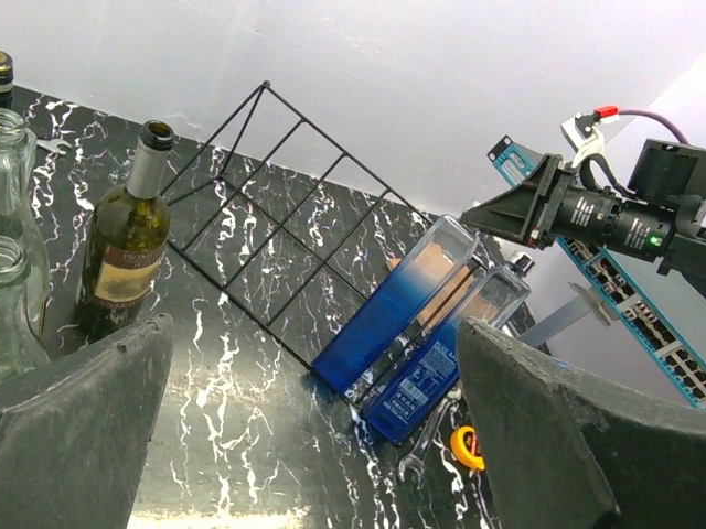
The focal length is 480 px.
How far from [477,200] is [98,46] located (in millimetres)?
838

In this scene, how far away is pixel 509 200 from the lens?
22.05 inches

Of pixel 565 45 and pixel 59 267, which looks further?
pixel 565 45

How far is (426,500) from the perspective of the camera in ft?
2.117

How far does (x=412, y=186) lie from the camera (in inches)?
42.72

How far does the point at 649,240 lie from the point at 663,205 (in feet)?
0.121

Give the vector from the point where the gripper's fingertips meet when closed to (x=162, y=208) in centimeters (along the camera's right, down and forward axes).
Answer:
(-17.7, -7.5, 31.5)

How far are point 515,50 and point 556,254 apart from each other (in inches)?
17.85

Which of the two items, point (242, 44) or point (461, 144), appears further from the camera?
point (461, 144)

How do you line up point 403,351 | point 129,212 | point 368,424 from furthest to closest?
1. point 403,351
2. point 368,424
3. point 129,212

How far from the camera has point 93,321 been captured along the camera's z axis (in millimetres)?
527

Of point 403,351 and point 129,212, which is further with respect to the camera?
point 403,351

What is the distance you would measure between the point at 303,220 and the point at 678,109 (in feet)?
2.465

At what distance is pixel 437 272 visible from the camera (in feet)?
1.971

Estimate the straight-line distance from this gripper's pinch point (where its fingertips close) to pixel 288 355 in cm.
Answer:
54.8

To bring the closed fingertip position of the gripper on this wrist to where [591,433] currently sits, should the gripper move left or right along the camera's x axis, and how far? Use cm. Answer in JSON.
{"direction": "right", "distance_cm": 5.1}

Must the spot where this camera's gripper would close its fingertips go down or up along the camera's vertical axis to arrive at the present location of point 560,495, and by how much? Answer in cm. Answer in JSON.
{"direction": "down", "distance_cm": 2.3}

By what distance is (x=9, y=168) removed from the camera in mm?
320

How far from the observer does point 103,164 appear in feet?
2.378

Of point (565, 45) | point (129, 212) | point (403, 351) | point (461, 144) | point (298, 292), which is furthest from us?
point (461, 144)

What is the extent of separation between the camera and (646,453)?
6.6cm

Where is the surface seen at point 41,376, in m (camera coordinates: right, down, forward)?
(-0.063, 0.023, 0.091)

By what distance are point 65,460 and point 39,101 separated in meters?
0.853

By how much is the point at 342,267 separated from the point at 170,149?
492 mm

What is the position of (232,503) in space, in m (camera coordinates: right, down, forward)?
(-0.134, 0.264, 0.513)

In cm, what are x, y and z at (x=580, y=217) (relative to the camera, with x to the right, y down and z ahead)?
(24.3, -5.0, 52.7)

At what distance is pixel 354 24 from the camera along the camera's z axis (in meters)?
0.790
